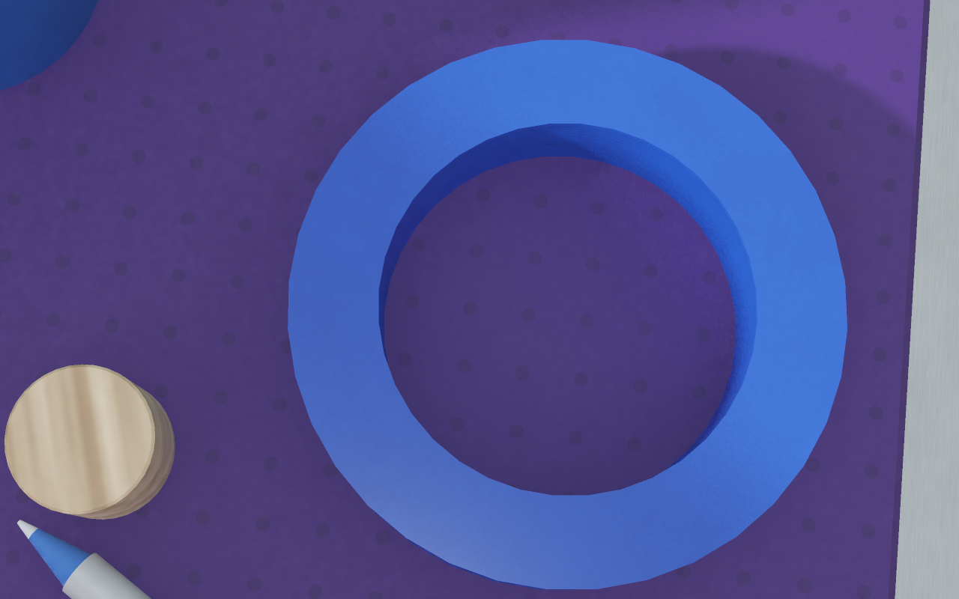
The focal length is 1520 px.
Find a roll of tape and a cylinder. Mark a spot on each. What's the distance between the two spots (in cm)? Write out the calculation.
Roll of tape: at (642, 138), depth: about 31.1 cm
Cylinder: at (89, 442), depth: about 29.9 cm
Offset in the image plane: about 12.6 cm
Depth offset = 31.1 - 29.9 = 1.2 cm
Total distance = sqrt(offset in the image plane^2 + depth offset^2) = sqrt(12.6^2 + 1.2^2) = 12.7 cm
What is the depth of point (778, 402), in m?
0.30
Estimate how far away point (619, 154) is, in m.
0.33
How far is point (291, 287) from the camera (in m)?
0.30
